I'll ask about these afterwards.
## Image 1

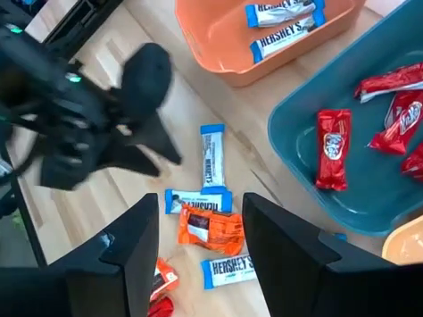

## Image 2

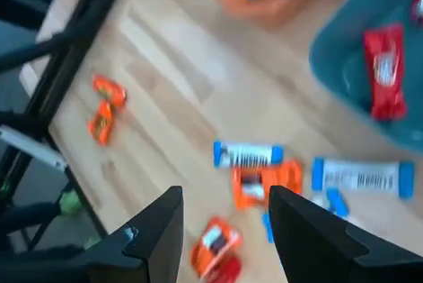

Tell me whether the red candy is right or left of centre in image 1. right
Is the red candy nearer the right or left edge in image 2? right
